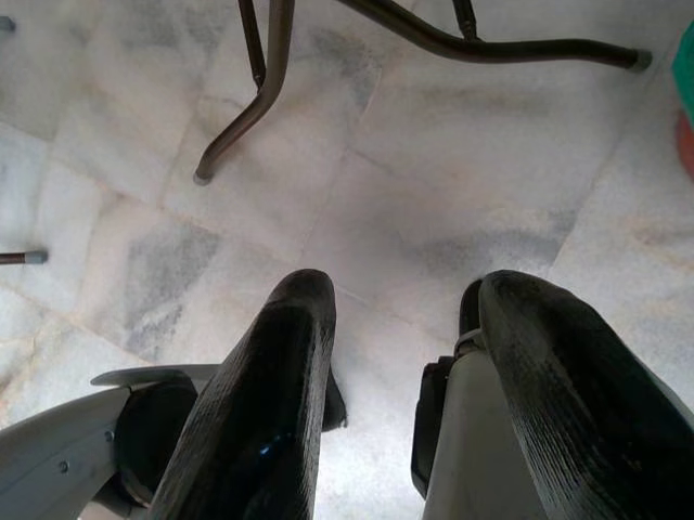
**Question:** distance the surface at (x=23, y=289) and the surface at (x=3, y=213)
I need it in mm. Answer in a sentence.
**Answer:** In the real scene, the surface at (x=23, y=289) and the surface at (x=3, y=213) are separated by 161 mm, point to point.

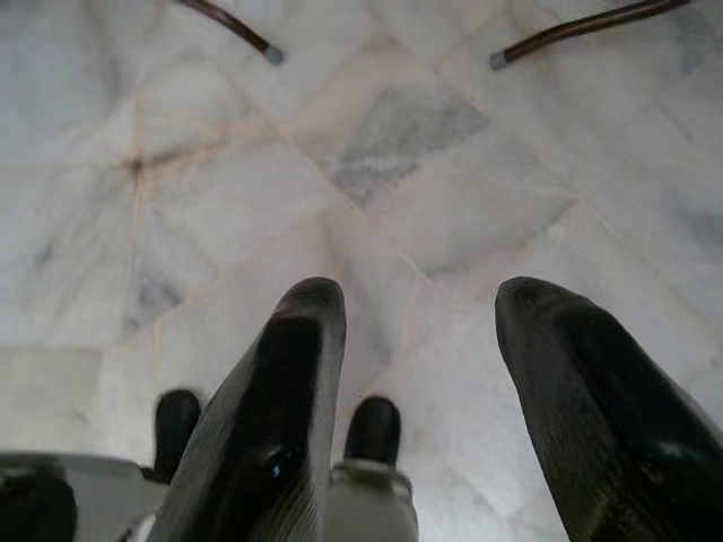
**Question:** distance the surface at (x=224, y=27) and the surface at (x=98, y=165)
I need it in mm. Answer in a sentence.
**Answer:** In the real scene, the surface at (x=224, y=27) and the surface at (x=98, y=165) are separated by 338 mm, point to point.

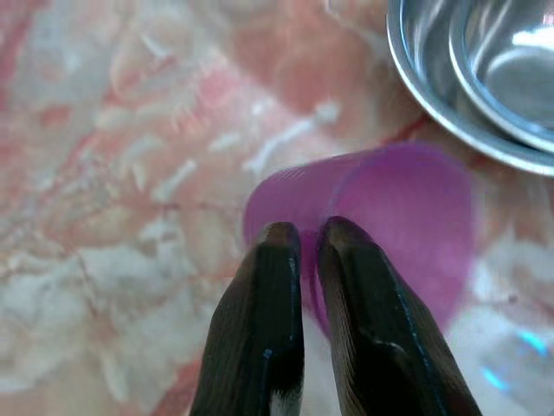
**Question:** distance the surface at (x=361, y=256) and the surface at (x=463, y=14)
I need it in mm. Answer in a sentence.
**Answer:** In the real scene, the surface at (x=361, y=256) and the surface at (x=463, y=14) are separated by 180 mm, point to point.

